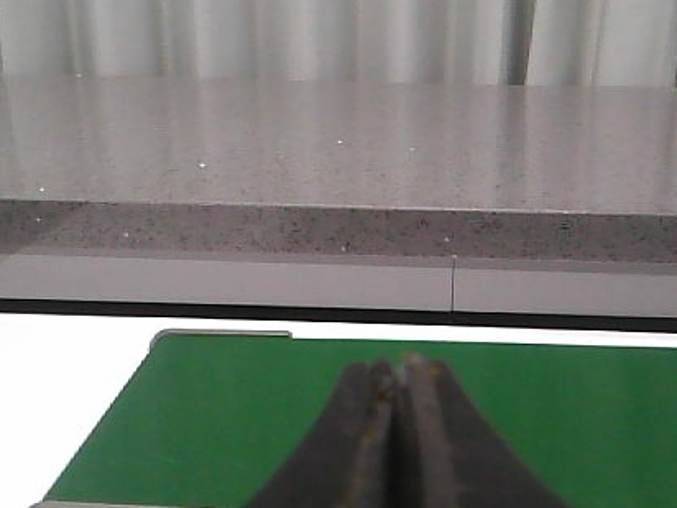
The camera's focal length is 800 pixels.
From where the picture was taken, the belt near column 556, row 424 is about 37.3 cm away.
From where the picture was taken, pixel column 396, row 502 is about 11.0 cm away.
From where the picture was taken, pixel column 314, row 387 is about 41.3 cm away.
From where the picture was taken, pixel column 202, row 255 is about 64.3 cm away.
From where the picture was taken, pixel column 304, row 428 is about 37.8 cm away.
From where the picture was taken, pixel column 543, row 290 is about 61.7 cm away.
